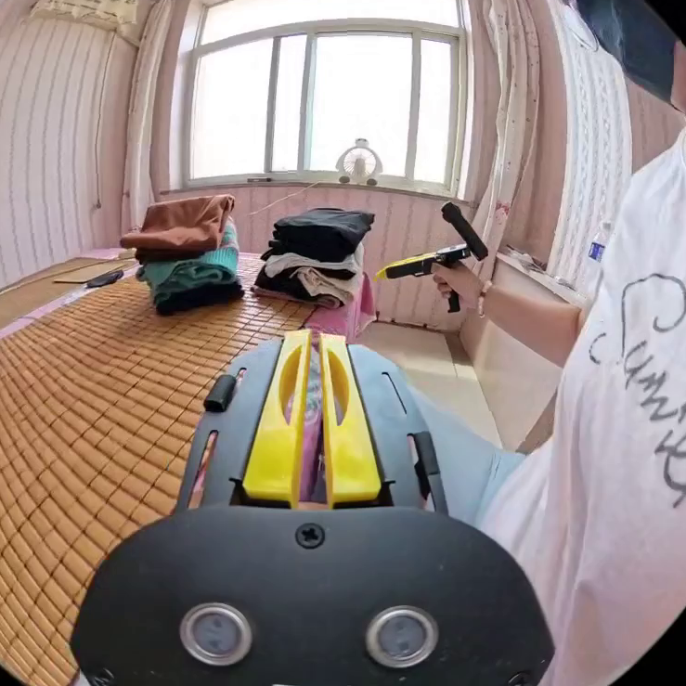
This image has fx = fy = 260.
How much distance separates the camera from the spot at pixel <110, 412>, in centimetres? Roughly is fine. 33 cm
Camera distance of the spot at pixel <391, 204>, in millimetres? 1685 mm
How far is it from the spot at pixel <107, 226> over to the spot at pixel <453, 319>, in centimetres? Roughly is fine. 324 cm
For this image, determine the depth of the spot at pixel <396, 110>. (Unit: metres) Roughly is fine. 1.47 m
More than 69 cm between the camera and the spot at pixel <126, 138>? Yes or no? yes
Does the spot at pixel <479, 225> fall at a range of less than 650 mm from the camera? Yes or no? no
